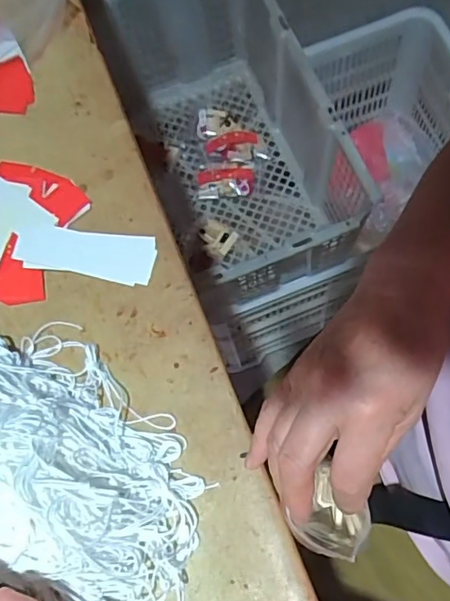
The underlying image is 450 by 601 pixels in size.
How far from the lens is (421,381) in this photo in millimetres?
251

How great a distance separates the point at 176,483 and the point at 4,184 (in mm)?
242

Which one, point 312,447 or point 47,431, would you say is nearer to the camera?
point 312,447

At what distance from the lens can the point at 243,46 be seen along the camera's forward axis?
85.8cm

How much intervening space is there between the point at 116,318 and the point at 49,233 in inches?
2.98

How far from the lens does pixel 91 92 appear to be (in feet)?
1.334

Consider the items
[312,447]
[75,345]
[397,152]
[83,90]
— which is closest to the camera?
[312,447]

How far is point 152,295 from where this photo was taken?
357mm

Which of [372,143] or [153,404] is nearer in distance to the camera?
[153,404]

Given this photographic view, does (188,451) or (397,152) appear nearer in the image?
(188,451)

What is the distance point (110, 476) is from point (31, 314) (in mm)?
135

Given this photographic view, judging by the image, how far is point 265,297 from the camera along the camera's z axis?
0.794 m

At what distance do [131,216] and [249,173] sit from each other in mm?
494

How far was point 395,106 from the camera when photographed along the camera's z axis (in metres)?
1.099

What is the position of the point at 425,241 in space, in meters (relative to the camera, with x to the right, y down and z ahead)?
(0.117, -0.033, 0.295)

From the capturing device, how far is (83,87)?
1.338ft

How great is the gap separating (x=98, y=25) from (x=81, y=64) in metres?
0.392

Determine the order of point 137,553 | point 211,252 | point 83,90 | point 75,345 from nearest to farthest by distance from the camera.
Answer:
point 137,553
point 75,345
point 83,90
point 211,252

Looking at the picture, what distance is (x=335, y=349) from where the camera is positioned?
27.0 centimetres

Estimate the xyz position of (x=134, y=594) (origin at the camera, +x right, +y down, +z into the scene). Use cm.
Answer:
(-5.4, 17.3, 28.4)

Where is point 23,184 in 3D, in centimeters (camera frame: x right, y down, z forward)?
(-13.9, -7.7, 39.2)

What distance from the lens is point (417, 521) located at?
0.376 m

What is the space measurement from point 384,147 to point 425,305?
2.961 ft
